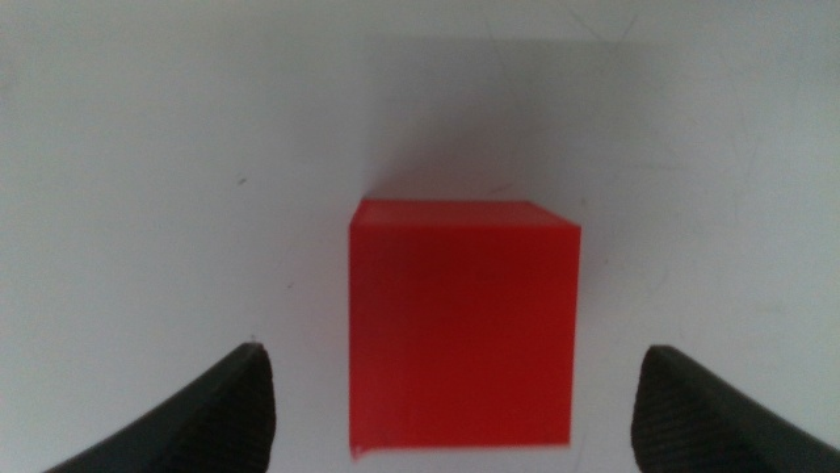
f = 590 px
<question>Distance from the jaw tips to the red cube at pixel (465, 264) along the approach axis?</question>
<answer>1.9 centimetres or so.</answer>
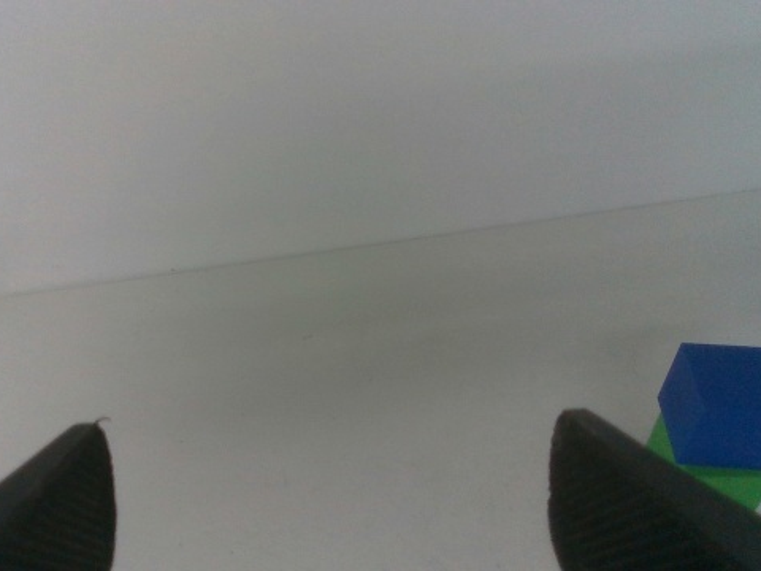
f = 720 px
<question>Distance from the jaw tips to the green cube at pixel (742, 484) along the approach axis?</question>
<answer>25.3 centimetres or so.</answer>
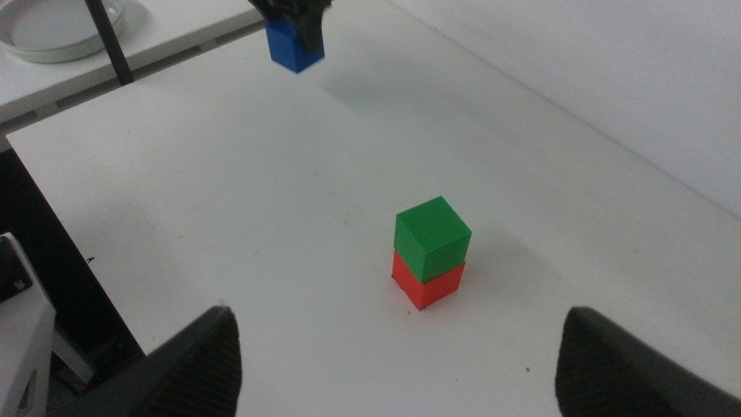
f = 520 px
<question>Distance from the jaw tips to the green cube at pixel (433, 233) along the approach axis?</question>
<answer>33.2 centimetres or so.</answer>
